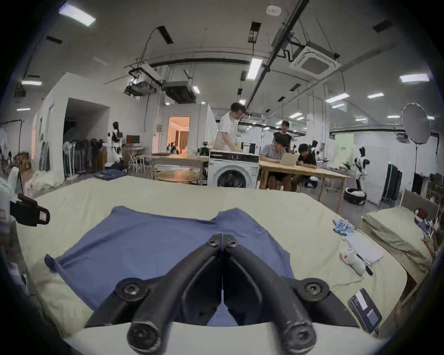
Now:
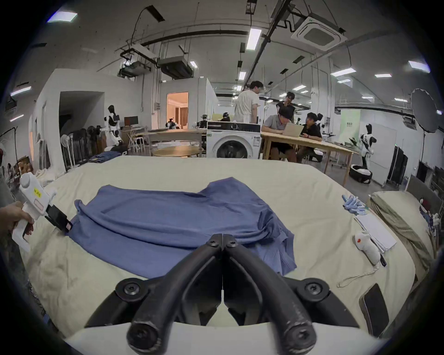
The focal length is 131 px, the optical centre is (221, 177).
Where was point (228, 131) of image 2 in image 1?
[229, 161]
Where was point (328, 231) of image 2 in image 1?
[318, 250]
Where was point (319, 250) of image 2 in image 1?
[310, 265]
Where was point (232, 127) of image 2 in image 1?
[233, 158]
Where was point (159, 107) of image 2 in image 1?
[161, 129]
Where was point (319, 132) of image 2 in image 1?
[313, 159]
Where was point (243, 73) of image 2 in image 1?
[243, 101]
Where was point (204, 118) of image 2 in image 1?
[204, 145]
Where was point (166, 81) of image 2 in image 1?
[169, 104]
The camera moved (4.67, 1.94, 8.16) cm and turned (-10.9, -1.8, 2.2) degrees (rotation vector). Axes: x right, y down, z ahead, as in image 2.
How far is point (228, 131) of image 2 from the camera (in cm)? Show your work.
Same point in image 1: (229, 161)
Lens distortion: small
With the camera's turn undone = (229, 161) rotated by (10.9, 1.8, -2.2) degrees = (232, 134)
Shift in x = 232 − 228 = 4 px, too small to triangulate
Depth ≈ 132.7 cm
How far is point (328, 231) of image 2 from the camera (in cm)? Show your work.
Same point in image 1: (318, 250)
Lens distortion: too large to triangulate
Depth ≈ 28.8 cm
